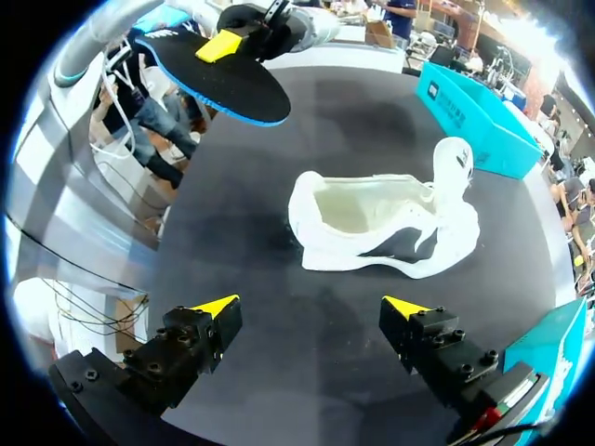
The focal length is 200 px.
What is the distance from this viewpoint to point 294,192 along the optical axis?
17.6 centimetres

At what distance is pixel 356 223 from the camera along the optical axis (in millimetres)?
246

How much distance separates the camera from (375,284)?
24.7 centimetres

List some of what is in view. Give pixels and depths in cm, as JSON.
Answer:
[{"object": "insole", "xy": [224, 78], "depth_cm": 11.4}]

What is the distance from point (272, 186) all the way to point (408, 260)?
24.2 cm

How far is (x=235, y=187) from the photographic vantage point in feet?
1.081

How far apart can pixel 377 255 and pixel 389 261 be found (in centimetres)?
3.8

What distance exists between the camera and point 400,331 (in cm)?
8.1

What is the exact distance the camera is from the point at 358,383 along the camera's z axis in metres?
0.190

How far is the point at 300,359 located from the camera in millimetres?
210

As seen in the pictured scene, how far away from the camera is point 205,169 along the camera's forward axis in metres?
0.357

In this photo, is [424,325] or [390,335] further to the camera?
[390,335]

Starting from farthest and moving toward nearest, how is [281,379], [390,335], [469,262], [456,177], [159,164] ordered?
[159,164]
[469,262]
[281,379]
[456,177]
[390,335]

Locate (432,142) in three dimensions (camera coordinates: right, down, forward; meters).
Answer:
(0.293, -0.206, 0.370)

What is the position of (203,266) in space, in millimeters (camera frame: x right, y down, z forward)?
(-167, 58, 268)

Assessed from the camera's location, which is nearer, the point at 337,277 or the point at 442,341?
the point at 442,341

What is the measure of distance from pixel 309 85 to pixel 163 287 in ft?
2.146

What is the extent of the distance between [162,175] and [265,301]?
145.8cm
